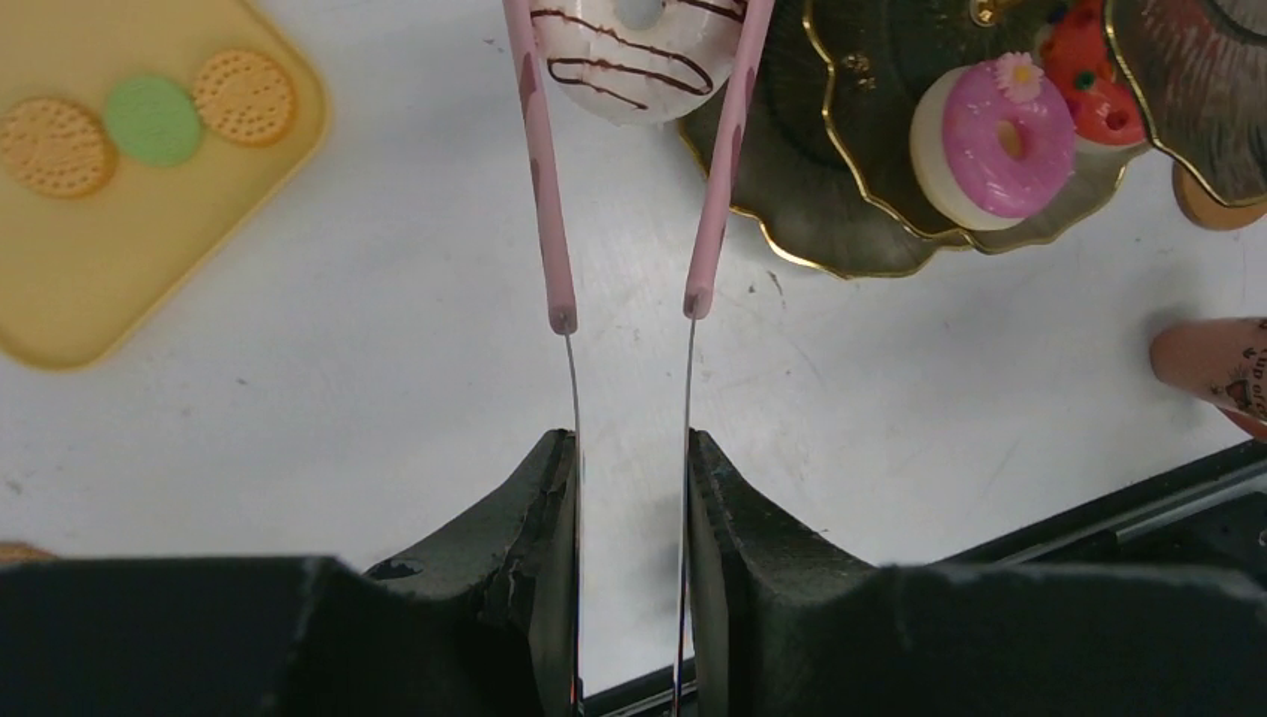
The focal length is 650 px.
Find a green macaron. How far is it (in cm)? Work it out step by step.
Position in the image: (151, 112)
Edges: (153, 76), (153, 165)
Apparent size = 165 - 76 = 89 px
Real size: about 4.4 cm
Depth = focal length * real size / apparent size = 650 * 4.4 / 89 = 32.1 cm
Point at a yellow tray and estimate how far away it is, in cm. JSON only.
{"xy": [99, 253], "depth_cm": 34.1}
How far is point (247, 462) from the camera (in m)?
0.376
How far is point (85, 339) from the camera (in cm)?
34.7
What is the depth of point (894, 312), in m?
0.431
